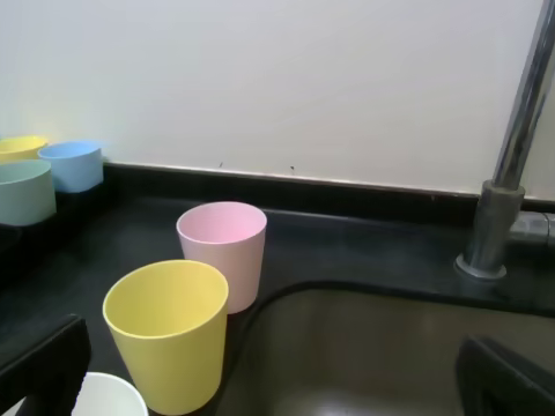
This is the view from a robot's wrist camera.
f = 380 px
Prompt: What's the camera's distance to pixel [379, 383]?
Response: 28.6 cm

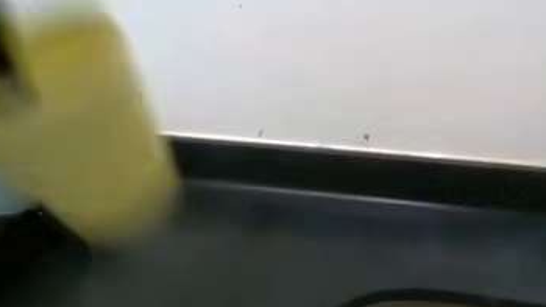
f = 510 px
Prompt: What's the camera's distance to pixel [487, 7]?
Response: 43.8 cm

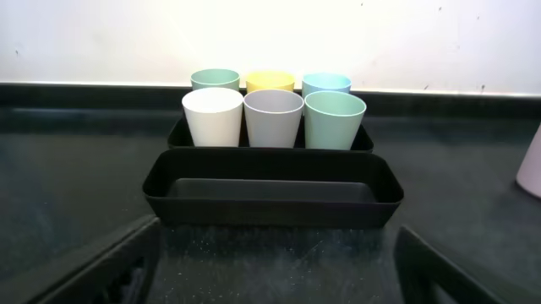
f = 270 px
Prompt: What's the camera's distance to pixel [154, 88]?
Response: 49.4 cm

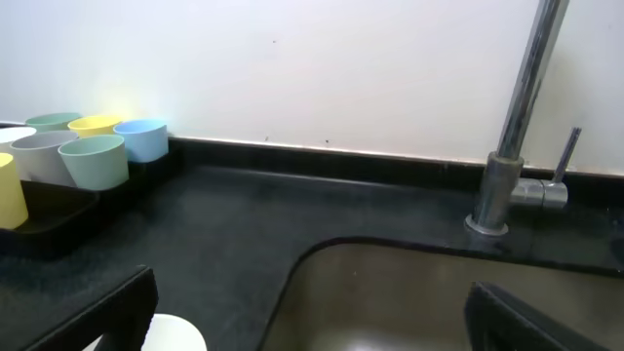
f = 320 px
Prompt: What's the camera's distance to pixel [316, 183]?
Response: 50.5 cm

